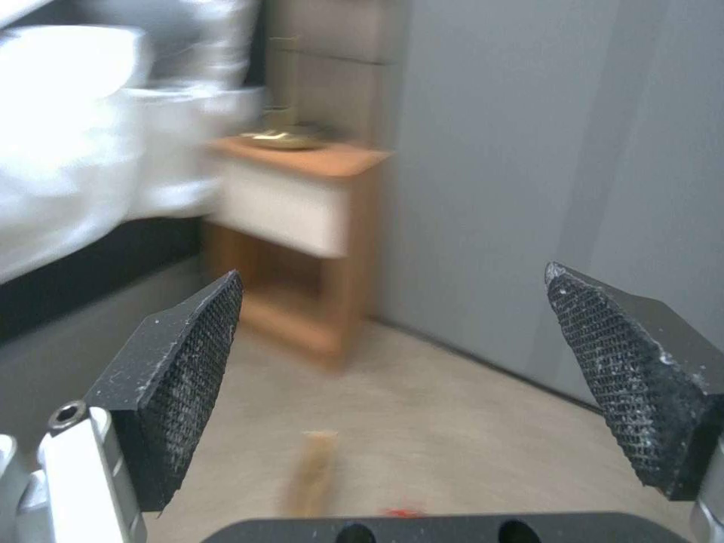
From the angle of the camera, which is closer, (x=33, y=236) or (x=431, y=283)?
(x=33, y=236)

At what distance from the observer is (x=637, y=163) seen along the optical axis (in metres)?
0.775

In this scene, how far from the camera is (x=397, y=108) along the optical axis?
918 mm

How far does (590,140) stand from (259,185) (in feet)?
2.410

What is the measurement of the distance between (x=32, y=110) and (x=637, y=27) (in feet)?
3.569

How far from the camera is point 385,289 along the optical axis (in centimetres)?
106.1

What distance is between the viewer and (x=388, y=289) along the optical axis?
41.60 inches

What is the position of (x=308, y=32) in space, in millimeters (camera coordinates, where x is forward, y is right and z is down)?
(945, -140, -466)

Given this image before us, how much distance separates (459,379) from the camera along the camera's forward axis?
103.8cm

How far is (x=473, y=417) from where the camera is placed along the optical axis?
3.058ft

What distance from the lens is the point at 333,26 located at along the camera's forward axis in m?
0.918

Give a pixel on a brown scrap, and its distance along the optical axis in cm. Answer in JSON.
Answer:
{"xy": [311, 471], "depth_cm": 74.0}

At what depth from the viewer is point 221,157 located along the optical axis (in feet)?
2.765

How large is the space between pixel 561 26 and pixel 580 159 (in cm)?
21.6

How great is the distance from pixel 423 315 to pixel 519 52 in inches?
21.32

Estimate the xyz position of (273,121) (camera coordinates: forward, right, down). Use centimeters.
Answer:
(104.9, -25.7, -32.4)

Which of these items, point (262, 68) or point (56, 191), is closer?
point (56, 191)
